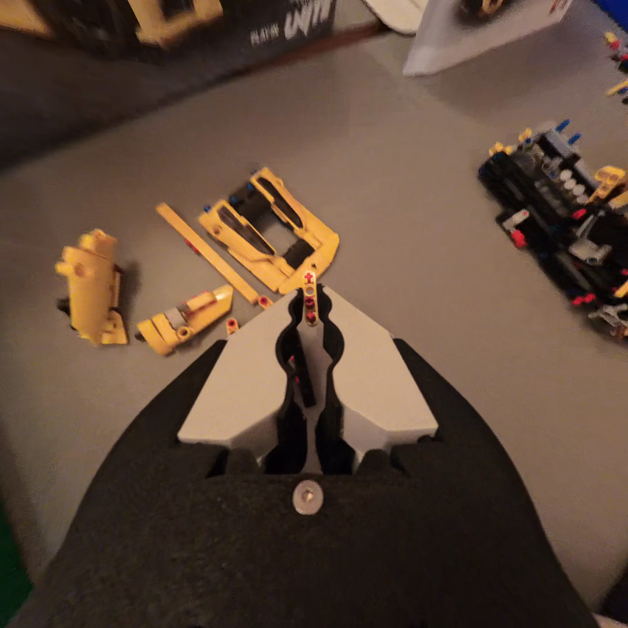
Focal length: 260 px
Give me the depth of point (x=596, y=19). 354 millimeters.
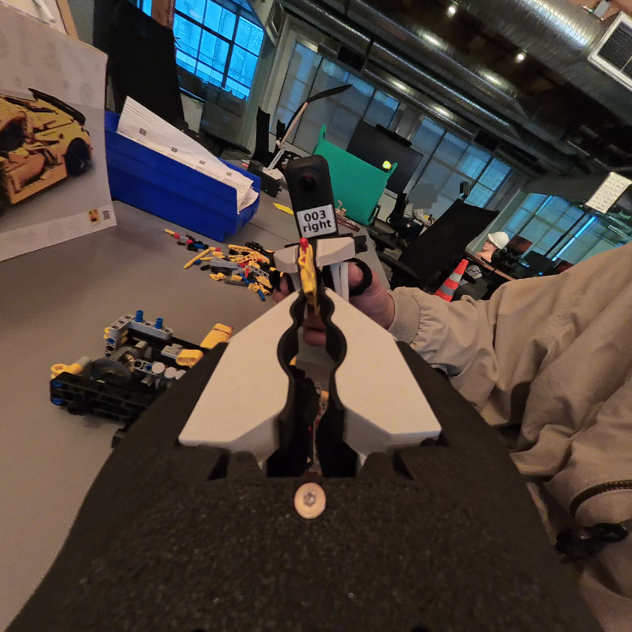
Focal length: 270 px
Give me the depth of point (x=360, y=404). 73 millimeters.
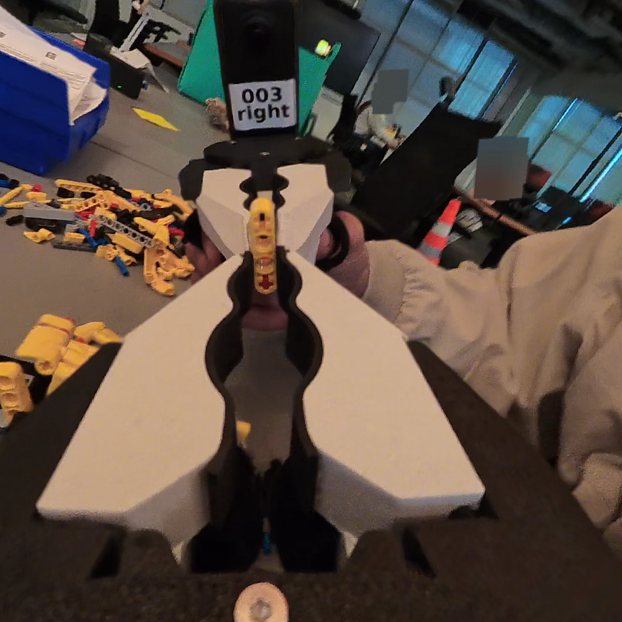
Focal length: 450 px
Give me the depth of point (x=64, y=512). 61 millimeters.
